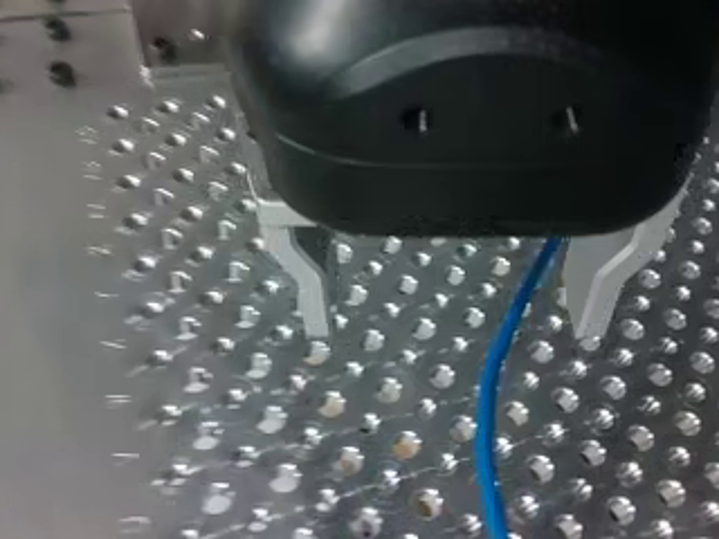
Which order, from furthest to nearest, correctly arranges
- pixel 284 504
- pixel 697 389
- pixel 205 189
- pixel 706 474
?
pixel 205 189, pixel 697 389, pixel 706 474, pixel 284 504

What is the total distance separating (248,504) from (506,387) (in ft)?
0.313

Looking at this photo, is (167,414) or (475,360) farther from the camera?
(475,360)

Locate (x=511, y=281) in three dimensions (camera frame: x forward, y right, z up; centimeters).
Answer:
(26.4, 5.9, -0.5)

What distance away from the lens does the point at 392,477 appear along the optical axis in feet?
0.698

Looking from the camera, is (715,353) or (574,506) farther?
(715,353)

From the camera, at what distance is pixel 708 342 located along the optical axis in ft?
0.859

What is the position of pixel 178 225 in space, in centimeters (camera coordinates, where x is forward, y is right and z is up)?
(26.2, -6.8, 1.6)

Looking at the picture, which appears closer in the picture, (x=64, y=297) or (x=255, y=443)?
(x=255, y=443)

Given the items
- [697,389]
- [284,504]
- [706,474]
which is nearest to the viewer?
[284,504]

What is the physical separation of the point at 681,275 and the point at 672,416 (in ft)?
0.222

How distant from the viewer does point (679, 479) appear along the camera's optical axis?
0.223m

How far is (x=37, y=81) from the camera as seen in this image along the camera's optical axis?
0.299m

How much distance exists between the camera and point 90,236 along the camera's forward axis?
0.837ft

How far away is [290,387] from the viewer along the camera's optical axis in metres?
0.227

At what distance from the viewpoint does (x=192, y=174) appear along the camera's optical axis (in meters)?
0.279

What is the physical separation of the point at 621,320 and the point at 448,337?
71 mm

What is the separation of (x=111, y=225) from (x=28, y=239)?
0.028m

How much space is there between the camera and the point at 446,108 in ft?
0.244

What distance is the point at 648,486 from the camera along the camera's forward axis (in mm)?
220

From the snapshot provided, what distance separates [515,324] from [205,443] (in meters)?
0.115

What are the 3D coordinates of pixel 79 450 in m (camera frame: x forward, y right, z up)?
(0.208, -0.083, -0.054)

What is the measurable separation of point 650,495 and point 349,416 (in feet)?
0.337
